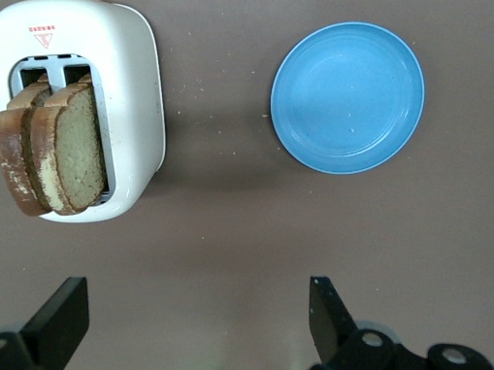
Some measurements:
Input: Look at the blue plate at (348, 89). Is the white toaster closer to the camera than that, or farther?
Output: closer
Input: Seen from the camera, does the bread slice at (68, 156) have to move closer or farther to get over to the blue plate at (348, 89)?
Output: farther
Input: Seen in this image, does the blue plate at (348, 89) lie right or left of the gripper?
Output: right
Input: To reach the blue plate at (348, 89), does the bread slice need to go left or right, judging by the image?
Output: right
Input: Please say whether the blue plate at (348, 89) appears left or right of the white toaster in the photo.
Output: right
Input: with the white toaster as reference, is the bread slice up or down in the image
Output: down
Input: What's the vertical direction in the image for the gripper to retreat from the blue plate at (348, 89)?
Output: down
